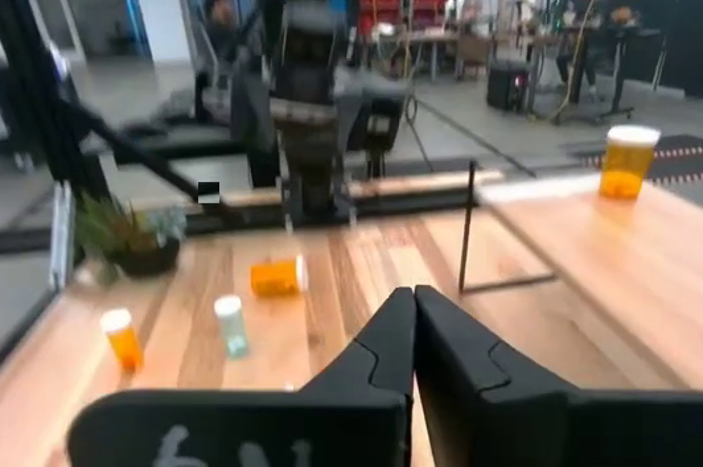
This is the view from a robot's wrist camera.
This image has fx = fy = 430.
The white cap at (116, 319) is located 0.427 meters from the end effector's fingertips.
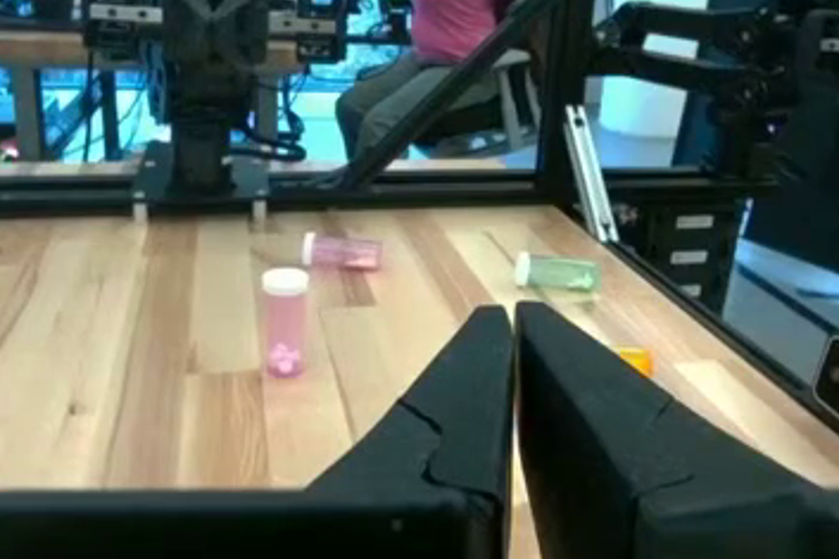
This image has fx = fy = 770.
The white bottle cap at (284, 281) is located 0.362 meters from the end effector's fingertips.
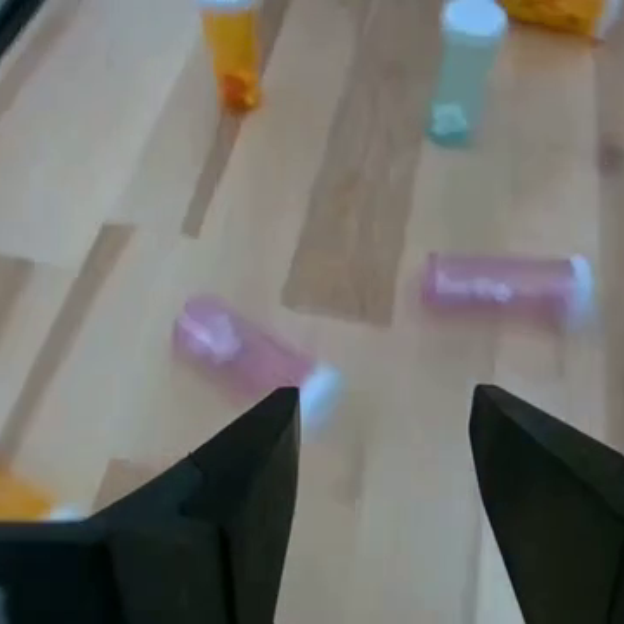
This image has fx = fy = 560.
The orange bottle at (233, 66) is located 0.217 meters from the end effector's fingertips.
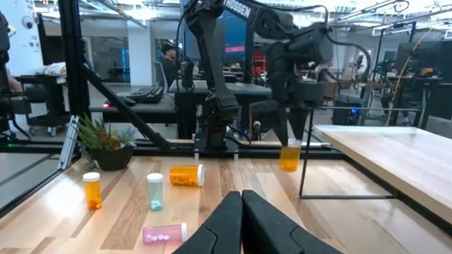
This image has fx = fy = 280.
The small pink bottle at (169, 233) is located 0.346 meters from the end effector's fingertips.
